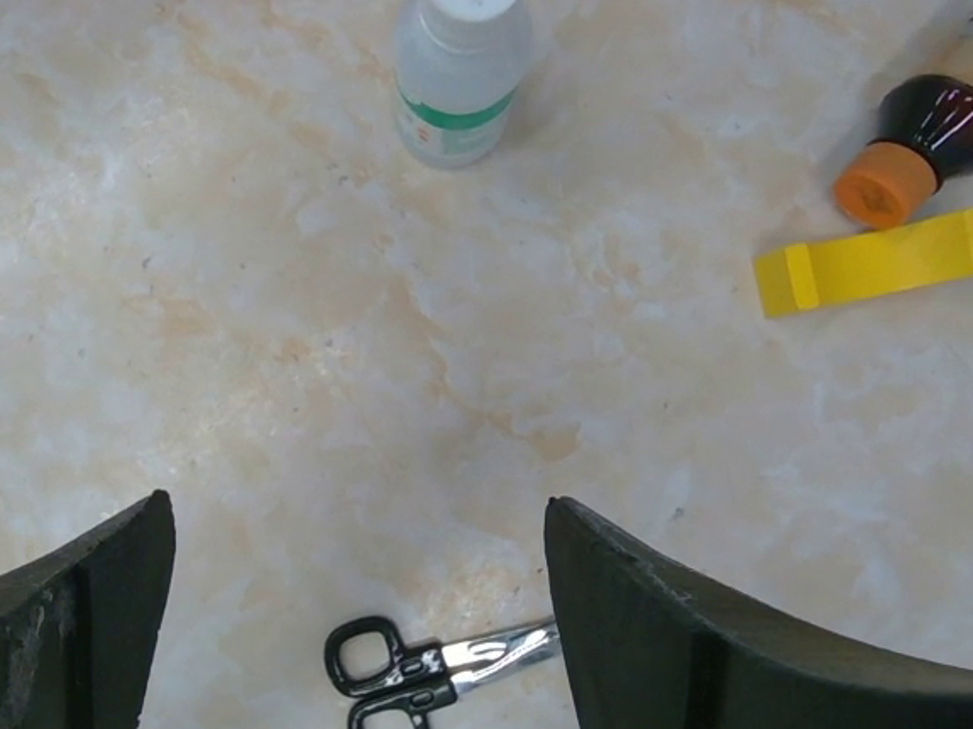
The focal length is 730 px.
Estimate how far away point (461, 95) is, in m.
0.234
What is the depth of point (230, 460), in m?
0.303
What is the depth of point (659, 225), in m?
0.296
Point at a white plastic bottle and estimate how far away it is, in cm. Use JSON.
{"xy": [464, 46], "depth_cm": 21.2}
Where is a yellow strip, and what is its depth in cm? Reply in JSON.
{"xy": [813, 274], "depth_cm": 27.9}
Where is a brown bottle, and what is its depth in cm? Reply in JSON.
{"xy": [958, 114], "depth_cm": 25.2}
